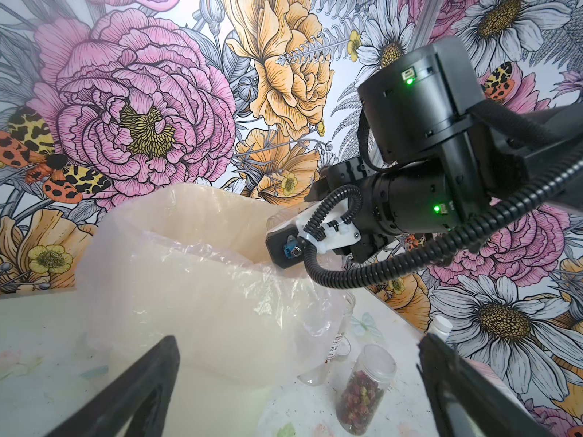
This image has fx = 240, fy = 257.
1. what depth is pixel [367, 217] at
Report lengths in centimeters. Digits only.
23.8
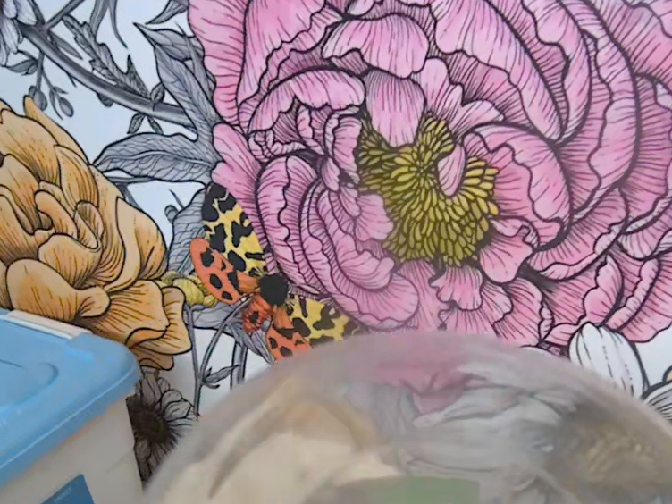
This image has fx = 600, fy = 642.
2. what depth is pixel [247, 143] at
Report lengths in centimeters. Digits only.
43.1
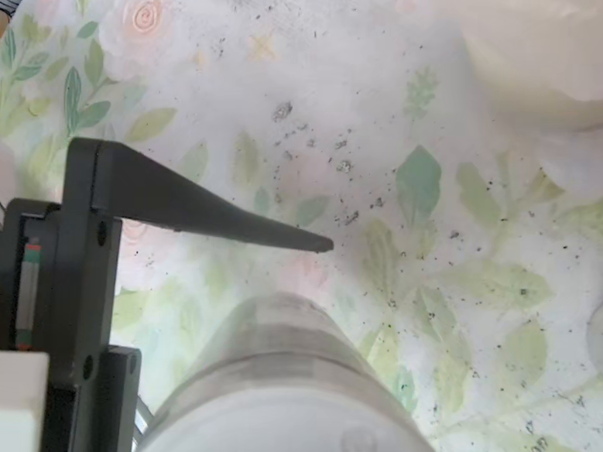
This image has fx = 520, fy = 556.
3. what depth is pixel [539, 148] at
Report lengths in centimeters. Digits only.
32.8
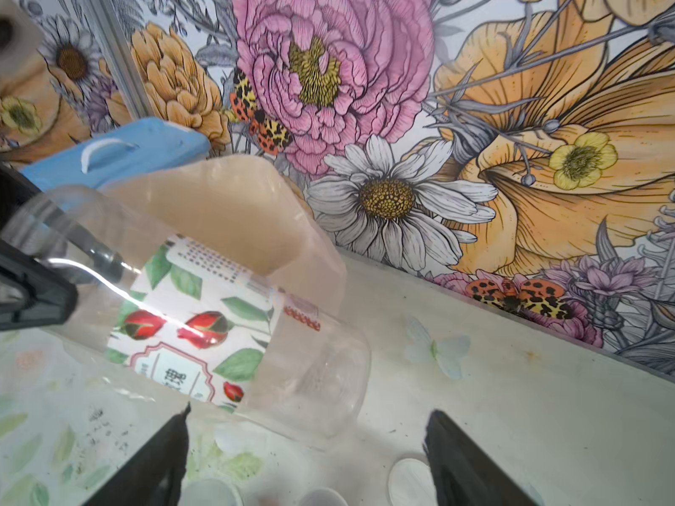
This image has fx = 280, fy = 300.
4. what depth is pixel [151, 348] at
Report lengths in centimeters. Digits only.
11.7
